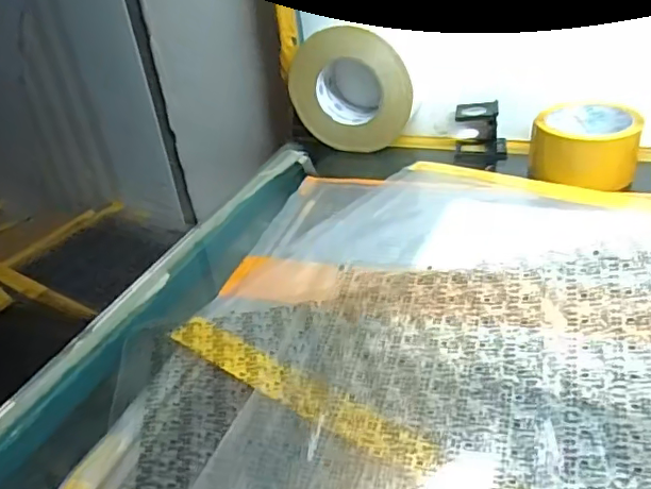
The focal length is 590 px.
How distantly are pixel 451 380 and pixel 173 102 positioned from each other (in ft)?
2.449

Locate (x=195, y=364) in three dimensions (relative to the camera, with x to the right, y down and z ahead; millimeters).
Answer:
(-90, 82, 407)

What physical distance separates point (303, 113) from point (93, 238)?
56.4cm

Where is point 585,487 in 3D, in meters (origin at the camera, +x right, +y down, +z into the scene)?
(0.119, 0.111, 0.270)

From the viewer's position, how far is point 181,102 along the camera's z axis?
0.945m

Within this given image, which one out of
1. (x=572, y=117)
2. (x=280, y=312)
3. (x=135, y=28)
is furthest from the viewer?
(x=135, y=28)

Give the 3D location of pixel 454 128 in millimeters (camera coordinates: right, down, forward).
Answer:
(152, -137, 698)

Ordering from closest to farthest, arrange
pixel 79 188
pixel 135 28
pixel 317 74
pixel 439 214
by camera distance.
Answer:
1. pixel 439 214
2. pixel 317 74
3. pixel 135 28
4. pixel 79 188

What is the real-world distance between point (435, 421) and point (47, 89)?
40.81 inches

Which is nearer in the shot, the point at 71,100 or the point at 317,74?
the point at 317,74

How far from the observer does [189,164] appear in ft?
3.284

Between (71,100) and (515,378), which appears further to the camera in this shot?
(71,100)

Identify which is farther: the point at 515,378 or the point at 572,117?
the point at 572,117

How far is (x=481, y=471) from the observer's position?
28.5 centimetres

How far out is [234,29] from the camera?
3.225ft

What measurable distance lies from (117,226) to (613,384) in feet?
3.176

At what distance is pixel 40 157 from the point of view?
1.299 metres

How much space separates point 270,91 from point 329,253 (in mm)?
396

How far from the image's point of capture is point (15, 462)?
0.392m

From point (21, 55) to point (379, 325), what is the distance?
97.7 cm

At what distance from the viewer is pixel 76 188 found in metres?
1.219

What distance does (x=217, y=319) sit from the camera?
1.458 ft

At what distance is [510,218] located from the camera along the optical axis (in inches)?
20.67
